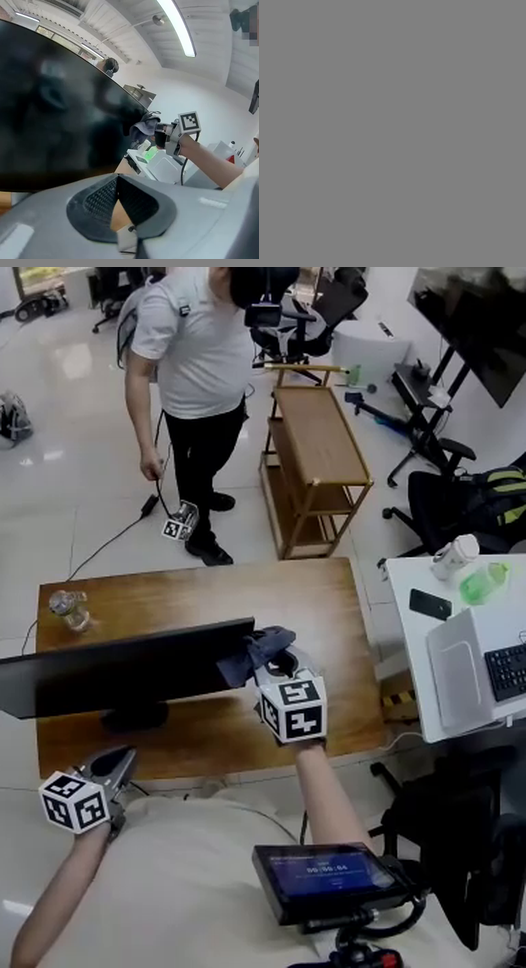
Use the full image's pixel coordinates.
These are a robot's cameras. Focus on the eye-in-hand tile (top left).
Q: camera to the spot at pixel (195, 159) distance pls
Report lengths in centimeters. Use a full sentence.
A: The camera is separated from the spot at pixel (195, 159) by 27.2 centimeters.
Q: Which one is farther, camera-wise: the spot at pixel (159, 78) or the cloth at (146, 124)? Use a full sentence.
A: Comparing how far the spot at pixel (159, 78) and the cloth at (146, 124) are from the camera, the farther is the spot at pixel (159, 78).
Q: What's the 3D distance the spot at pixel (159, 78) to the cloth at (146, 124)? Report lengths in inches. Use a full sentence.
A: The straight-line distance between the spot at pixel (159, 78) and the cloth at (146, 124) is 99.1 inches.
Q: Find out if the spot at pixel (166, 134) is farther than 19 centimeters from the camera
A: Yep
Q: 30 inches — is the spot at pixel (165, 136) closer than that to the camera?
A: Yep
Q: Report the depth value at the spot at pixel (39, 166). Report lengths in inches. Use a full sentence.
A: The spot at pixel (39, 166) sits 5.1 inches from the camera.
